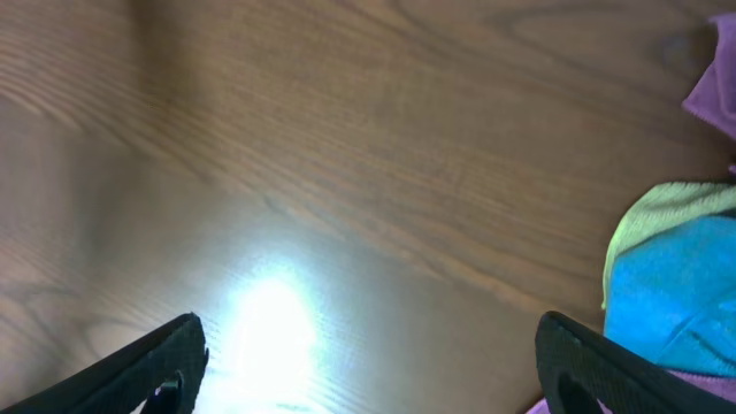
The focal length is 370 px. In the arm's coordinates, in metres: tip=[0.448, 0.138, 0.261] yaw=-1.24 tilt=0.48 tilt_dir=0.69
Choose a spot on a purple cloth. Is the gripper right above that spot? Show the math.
Purple cloth: pixel (708, 102)
Spot straight below the gripper: (416, 247)
Gap right in the image ≈ 0.236 m
Gap up in the image ≈ 0.124 m
Image right, in the arm's axes = (cos(yaw), sin(yaw)) = (cos(-1.24), sin(-1.24)) = (0.325, -0.946)
Image up, in the arm's axes = (-sin(yaw), cos(yaw)) = (0.946, 0.325)
Move = gap right * image right + gap up * image up = 0.236 * (0.325, -0.946) + 0.124 * (0.946, 0.325) = (0.194, -0.183) m
Goal = tip + move = (0.448, 0.138) + (0.194, -0.183) = (0.642, -0.045) m
Distance to move = sqrt(0.194^2 + (-0.183)^2) = 0.267 m
Lined up (within 0.02 m)? 0.267 >= 0.02, so no
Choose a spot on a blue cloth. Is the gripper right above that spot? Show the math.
Blue cloth: pixel (671, 316)
Spot straight below the gripper: (416, 247)
Gap right in the image ≈ 0.190 m
Gap up in the image ≈ -0.042 m
Image right, in the arm's axes = (cos(yaw), sin(yaw)) = (cos(-1.24), sin(-1.24)) = (0.325, -0.946)
Image up, in the arm's axes = (-sin(yaw), cos(yaw)) = (0.946, 0.325)
Move = gap right * image right + gap up * image up = 0.190 * (0.325, -0.946) + (-0.042) * (0.946, 0.325) = (0.022, -0.193) m
Goal = tip + move = (0.448, 0.138) + (0.022, -0.193) = (0.470, -0.055) m
Distance to move = sqrt(0.022^2 + (-0.193)^2) = 0.194 m
Lined up (within 0.02 m)? 0.194 >= 0.02, so no
